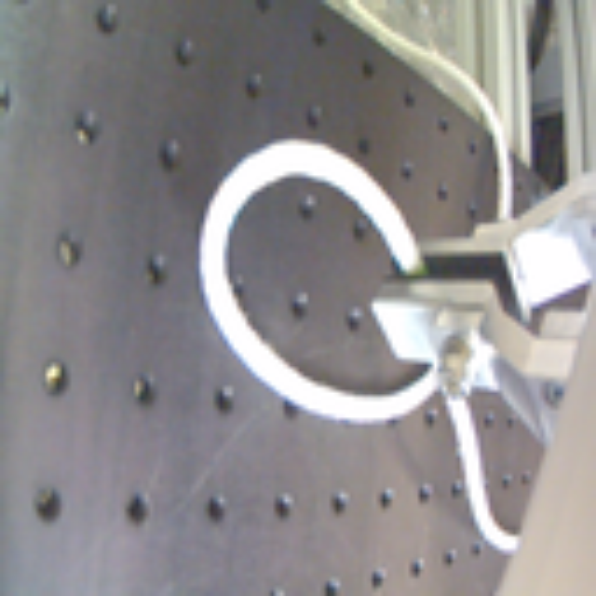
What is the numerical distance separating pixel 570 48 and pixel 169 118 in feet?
1.468

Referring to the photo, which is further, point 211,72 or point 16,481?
point 211,72

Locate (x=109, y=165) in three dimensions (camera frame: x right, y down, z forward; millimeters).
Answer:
(-49, -26, 121)

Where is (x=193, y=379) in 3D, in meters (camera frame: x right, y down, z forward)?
(-0.028, 0.018, 0.135)

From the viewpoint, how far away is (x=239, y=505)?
143mm

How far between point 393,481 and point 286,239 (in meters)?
0.085

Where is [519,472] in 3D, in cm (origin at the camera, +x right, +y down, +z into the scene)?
(12.7, 7.4, 25.0)

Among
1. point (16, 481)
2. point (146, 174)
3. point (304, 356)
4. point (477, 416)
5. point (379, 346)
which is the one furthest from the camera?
point (477, 416)

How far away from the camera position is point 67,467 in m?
0.113

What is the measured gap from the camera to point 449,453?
207mm

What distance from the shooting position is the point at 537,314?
266mm

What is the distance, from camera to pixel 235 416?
0.144 meters

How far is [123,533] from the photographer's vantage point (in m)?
0.121

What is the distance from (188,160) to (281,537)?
0.093m

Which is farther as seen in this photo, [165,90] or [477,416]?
[477,416]

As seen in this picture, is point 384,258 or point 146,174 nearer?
point 146,174

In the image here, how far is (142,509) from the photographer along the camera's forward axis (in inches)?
4.93

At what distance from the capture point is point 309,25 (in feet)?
0.538

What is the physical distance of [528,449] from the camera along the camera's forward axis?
258 millimetres

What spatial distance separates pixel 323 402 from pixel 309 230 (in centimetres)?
4.3

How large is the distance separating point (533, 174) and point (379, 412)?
6.91 inches

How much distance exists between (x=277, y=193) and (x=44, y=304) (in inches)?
2.99

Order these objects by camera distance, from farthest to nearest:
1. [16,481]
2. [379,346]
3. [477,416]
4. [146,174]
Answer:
[477,416]
[379,346]
[146,174]
[16,481]
